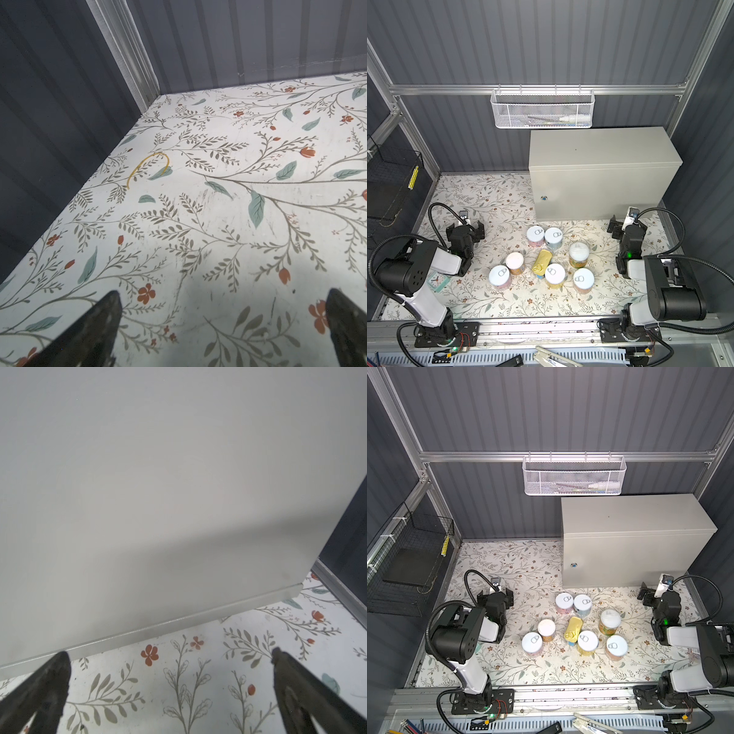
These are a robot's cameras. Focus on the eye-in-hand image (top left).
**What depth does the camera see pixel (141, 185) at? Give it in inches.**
10.4

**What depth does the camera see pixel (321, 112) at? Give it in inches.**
9.4

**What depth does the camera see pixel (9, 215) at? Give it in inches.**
11.5

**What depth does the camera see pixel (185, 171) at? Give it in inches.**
10.0

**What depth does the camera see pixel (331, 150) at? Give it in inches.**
7.6

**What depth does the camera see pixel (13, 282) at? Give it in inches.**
9.1

